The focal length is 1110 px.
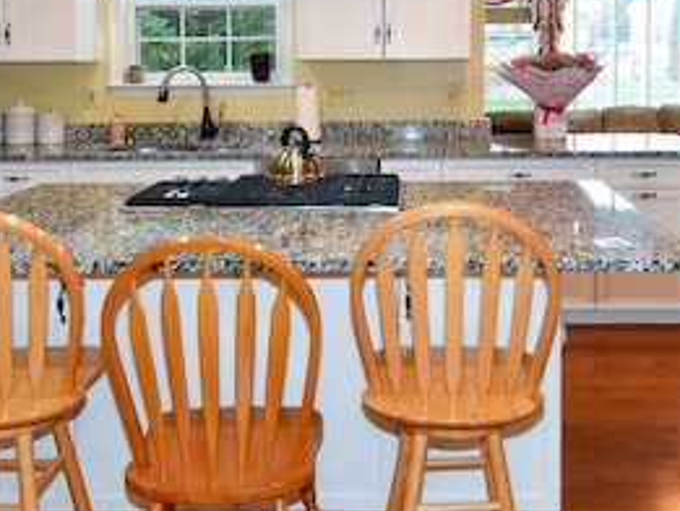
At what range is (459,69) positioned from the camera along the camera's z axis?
18.6ft

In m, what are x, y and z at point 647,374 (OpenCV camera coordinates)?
(1.22, 0.47, 4.50)

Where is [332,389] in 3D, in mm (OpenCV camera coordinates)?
(-20, 336, 2874)

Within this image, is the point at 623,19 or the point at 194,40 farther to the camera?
the point at 623,19

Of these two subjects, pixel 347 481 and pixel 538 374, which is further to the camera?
pixel 347 481

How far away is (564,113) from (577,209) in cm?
262

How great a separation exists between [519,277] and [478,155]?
9.65ft

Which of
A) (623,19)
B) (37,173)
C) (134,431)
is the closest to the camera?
(134,431)

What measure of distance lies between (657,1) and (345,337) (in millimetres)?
8421

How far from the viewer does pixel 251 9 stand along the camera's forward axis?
5832 mm

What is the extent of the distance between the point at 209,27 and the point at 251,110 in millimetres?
519

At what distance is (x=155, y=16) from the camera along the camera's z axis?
19.3 feet

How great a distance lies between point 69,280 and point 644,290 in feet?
11.8

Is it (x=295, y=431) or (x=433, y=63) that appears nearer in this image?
(x=295, y=431)

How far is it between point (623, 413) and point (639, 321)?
51.9 inches

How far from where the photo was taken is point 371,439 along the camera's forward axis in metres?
2.92

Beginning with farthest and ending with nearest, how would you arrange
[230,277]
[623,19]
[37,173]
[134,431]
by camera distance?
[623,19]
[37,173]
[230,277]
[134,431]

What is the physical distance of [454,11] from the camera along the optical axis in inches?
207

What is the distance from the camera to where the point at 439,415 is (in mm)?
2250

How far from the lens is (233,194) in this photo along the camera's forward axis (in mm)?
3306

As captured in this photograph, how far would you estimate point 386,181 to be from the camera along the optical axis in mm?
3558

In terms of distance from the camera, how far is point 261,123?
18.9 feet

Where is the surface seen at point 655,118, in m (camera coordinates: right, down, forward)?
(2.79, -1.21, 9.79)
